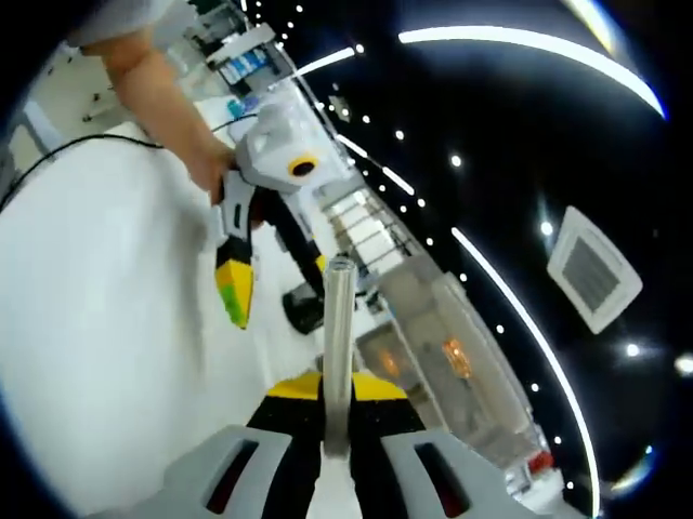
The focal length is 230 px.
Pixel [265, 81] has a depth from the camera of 175.3 inches.
In this image, the depth of pixel [263, 410] is roughly 2.8 inches.
From where the picture was taken, pixel [337, 328] is about 3.2 inches away.
For pixel [151, 224] versus pixel [331, 207], closer to the camera is pixel [151, 224].
Checking pixel [378, 414] against pixel [183, 217], the one with less depth is pixel [378, 414].
